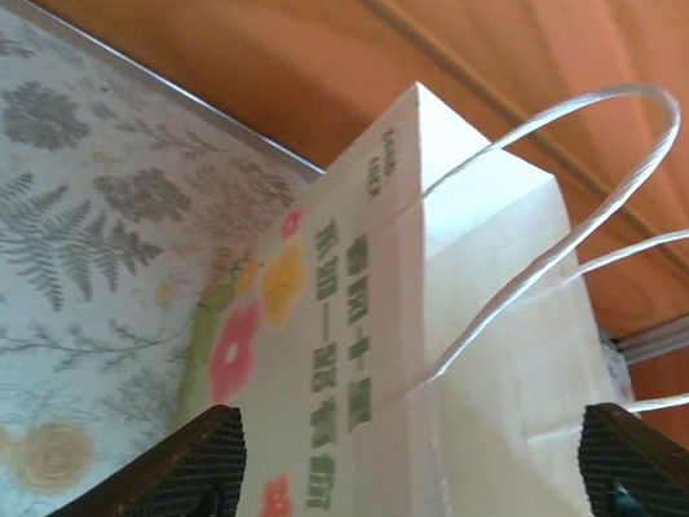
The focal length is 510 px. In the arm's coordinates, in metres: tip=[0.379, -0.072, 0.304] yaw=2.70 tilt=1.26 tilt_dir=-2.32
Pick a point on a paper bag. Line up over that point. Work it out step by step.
Paper bag: pixel (375, 468)
Going straight down, the gripper lands: below the image
Gap right in the image ≈ 0.049 m
Gap up in the image ≈ 0.016 m
Image right, in the arm's axes = (cos(yaw), sin(yaw)) = (cos(2.70), sin(2.70)) = (-0.904, 0.427)
Image up, in the arm's axes = (-sin(yaw), cos(yaw)) = (-0.427, -0.904)
Move = gap right × image right + gap up × image up = 0.049 × (-0.904, 0.427) + 0.016 × (-0.427, -0.904) = (-0.051, 0.006) m
Goal = tip + move = (0.379, -0.072) + (-0.051, 0.006) = (0.328, -0.066) m
Length of the move = √((-0.051)² + 0.006²) = 0.051 m
Lined up before the move (within 0.02 m)? 0.051 ≥ 0.02, so no
